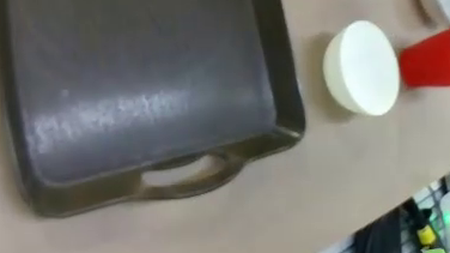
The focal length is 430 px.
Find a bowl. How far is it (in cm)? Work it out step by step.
Pixel: (362, 74)
Edges: (361, 20), (361, 113)
Size in the image = 113 − 20 = 93 px
Physical size ≈ 11.1 cm
Distance from the camera = focal length × physical size ÷ size in the image = 430 × 11.1 ÷ 93 = 51.3 cm
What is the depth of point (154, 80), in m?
0.364
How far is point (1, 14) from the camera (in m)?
0.272
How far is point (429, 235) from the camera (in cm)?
83.6
